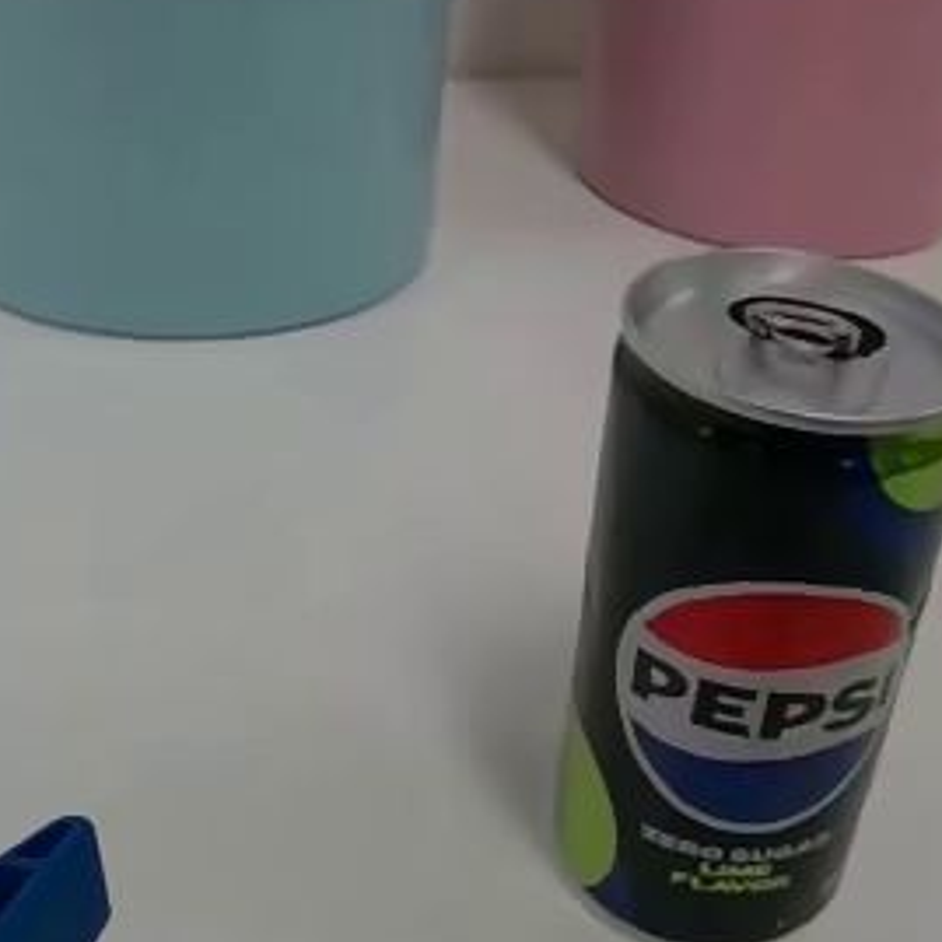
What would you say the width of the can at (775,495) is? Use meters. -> 0.049 m
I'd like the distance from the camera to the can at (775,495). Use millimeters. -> 179 mm
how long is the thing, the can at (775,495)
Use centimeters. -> 11.3 cm
